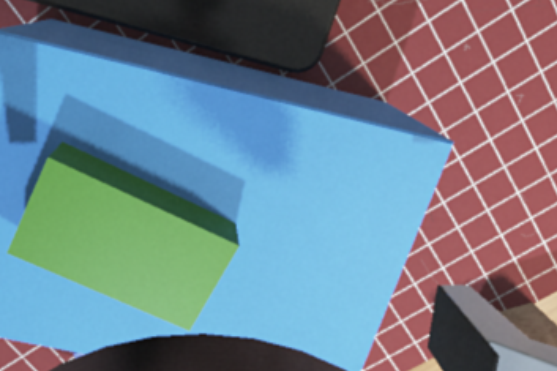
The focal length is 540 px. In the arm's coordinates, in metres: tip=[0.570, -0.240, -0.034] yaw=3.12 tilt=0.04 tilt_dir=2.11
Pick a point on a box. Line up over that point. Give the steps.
Box: pixel (220, 155)
Going straight down, the gripper lands at: (203, 258)
Offset right in the picture ≈ 0.004 m
Offset up in the picture ≈ 0.025 m
Picture right, in the arm's axes = (cos(yaw), sin(yaw)) = (cos(3.12), sin(3.12)) = (-1.000, 0.022)
Picture up, in the arm's axes = (-sin(yaw), cos(yaw)) = (-0.022, -1.000)
Move = offset right × picture right + offset up × picture up = 0.004 × (-1.000, 0.022) + 0.025 × (-0.022, -1.000) = (-0.005, -0.025) m
Target = tip + move = (0.570, -0.240) + (-0.005, -0.025) = (0.565, -0.265) m
Length of the move = √((-0.005)² + (-0.025)²) = 0.025 m
Lined up before the move (within 0.02 m)? 0.025 ≥ 0.02, so no
